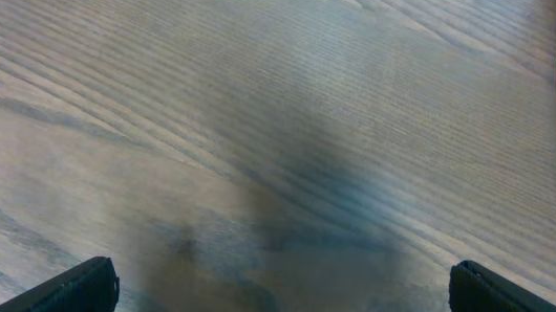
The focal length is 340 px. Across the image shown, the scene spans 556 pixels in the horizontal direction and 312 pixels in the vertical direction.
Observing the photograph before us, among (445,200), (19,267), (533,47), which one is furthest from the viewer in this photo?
(533,47)

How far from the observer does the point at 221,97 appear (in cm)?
21.1

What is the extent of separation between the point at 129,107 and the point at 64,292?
14.2 cm

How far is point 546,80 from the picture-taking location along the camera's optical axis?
263mm

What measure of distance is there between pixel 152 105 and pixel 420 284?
179 millimetres

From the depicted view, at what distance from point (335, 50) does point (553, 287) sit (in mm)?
196

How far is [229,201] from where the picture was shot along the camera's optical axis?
0.18 meters

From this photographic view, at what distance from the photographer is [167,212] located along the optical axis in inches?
6.87

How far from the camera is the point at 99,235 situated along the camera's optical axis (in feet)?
0.54

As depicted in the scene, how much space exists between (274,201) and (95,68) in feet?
0.44

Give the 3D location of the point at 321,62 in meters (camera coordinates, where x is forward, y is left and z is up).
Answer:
(0.236, -0.030, 0.065)

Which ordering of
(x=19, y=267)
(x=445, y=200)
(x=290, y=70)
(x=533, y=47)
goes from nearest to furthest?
(x=19, y=267)
(x=445, y=200)
(x=290, y=70)
(x=533, y=47)

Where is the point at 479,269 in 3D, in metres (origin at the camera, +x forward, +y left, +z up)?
(0.085, -0.051, -0.029)

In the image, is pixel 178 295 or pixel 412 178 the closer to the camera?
pixel 178 295

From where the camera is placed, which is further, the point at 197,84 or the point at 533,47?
the point at 533,47

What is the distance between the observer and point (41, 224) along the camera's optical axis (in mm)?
163

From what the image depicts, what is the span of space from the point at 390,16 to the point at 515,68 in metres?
0.11

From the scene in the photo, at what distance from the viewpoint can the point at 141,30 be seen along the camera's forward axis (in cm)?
22.6

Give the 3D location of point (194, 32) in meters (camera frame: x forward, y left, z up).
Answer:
(0.232, 0.056, 0.083)

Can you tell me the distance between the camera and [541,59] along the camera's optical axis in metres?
0.27

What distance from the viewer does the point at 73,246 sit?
0.528 feet

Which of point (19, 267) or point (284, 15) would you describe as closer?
point (19, 267)

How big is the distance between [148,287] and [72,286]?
87 mm
